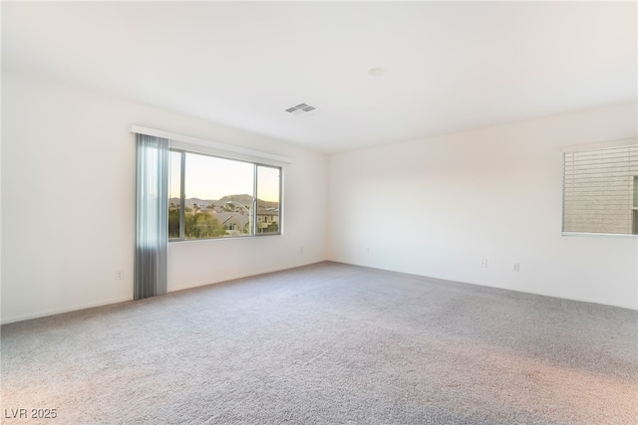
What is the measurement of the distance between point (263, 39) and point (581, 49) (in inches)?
104

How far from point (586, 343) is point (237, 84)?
13.8 feet

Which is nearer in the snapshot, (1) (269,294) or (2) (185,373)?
(2) (185,373)

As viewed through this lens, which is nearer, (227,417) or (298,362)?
(227,417)

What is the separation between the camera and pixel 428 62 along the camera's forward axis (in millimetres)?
2525

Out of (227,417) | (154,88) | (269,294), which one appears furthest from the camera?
(269,294)

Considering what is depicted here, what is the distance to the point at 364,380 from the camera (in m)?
1.91

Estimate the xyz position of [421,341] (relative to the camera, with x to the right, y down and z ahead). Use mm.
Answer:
(921, 1168, 2482)

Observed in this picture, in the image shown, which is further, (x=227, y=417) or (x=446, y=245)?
(x=446, y=245)

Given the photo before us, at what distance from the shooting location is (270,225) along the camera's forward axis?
540 centimetres

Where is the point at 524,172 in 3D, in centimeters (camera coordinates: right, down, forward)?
(305, -59, 408)

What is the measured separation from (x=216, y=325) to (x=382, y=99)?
3.15 meters

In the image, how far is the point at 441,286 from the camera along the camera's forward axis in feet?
14.3

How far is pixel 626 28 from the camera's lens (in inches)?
80.6

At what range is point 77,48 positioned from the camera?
238 cm

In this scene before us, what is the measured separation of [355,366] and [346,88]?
8.96ft

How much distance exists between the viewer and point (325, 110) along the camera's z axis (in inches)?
148

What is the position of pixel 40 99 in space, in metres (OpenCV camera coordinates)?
(-2.96, -1.21, 2.93)

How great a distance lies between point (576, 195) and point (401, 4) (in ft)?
12.3

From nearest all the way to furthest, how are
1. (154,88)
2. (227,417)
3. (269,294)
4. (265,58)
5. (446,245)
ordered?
(227,417) → (265,58) → (154,88) → (269,294) → (446,245)

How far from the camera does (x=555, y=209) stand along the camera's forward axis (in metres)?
3.85

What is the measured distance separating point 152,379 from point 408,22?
3.12 metres

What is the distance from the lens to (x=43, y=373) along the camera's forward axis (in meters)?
1.95
